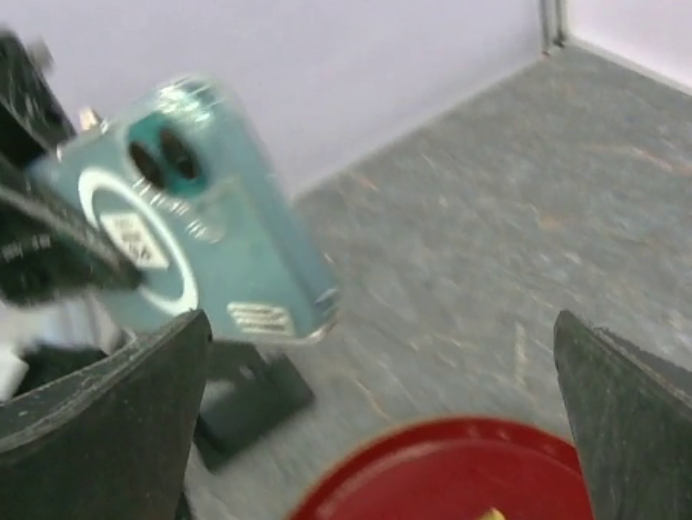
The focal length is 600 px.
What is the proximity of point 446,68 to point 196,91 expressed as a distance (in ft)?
2.609

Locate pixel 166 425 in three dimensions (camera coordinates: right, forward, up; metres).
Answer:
(-0.035, 0.122, -0.032)

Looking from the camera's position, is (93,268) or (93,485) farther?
(93,268)

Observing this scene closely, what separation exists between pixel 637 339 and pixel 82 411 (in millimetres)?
508

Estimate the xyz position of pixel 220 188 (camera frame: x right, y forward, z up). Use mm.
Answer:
(-30, 147, 17)

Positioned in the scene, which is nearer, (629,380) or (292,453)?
(629,380)

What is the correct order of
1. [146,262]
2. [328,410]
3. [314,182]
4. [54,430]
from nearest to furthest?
[54,430] → [146,262] → [328,410] → [314,182]

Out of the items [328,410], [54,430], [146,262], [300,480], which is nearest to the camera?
[54,430]

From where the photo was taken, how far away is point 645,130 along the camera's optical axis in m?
0.677

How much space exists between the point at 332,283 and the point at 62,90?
636 mm

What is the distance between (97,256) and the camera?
20.8 centimetres

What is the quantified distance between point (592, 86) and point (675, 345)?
408 mm

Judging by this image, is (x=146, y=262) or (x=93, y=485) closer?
(x=93, y=485)

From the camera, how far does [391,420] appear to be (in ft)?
1.737

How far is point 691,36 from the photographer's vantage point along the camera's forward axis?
0.688m

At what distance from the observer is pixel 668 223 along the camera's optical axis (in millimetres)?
576

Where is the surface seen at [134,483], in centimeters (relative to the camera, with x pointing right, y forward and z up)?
(-3.7, 10.8, -3.9)

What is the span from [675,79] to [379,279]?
46.3cm

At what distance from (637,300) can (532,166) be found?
0.735 ft

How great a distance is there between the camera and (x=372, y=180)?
76.6cm

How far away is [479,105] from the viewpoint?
81.1 cm

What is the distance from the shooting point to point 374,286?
0.643m

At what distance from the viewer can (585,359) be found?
12.5 centimetres
